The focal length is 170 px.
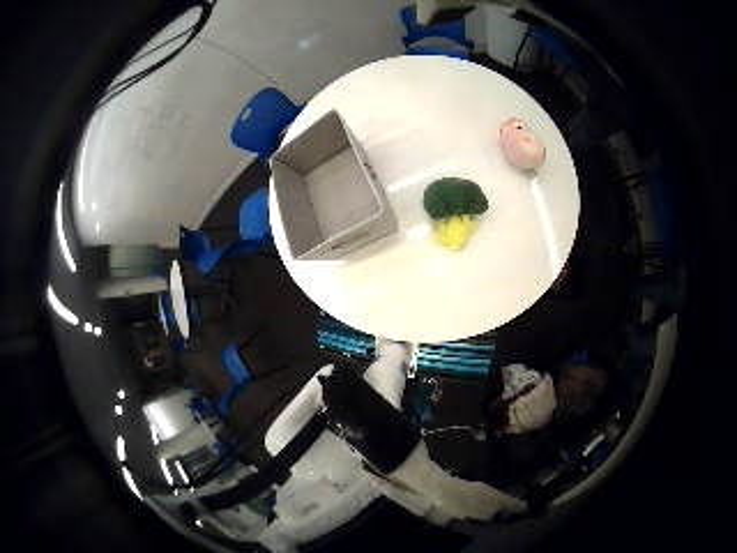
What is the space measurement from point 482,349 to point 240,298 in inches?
99.33

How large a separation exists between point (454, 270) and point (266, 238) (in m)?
1.021

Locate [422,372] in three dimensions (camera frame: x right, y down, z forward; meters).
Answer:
(0.182, 0.322, 0.494)

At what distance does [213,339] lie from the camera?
243.3 cm

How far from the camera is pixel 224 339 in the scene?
2226 millimetres

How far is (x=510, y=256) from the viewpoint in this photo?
0.338m

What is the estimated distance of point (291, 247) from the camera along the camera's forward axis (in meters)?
0.380

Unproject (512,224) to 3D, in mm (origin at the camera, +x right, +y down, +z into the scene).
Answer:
(356, -116, 331)

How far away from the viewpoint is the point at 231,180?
2008mm

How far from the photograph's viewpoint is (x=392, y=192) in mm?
441

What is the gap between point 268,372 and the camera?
4.789ft

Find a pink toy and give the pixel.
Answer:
(523,144)

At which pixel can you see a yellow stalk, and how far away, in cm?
[454, 236], 35.4 cm

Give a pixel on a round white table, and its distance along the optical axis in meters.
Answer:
(496, 277), 0.354 meters

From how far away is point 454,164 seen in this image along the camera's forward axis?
374 millimetres

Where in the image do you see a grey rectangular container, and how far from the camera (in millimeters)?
(330,185), 501 millimeters

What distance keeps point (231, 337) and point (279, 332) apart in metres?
1.246

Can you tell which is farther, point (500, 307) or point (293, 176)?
point (293, 176)

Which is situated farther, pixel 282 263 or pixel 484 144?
pixel 282 263

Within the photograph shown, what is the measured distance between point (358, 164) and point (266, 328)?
1.930 metres

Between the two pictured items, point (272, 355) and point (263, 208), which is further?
point (272, 355)
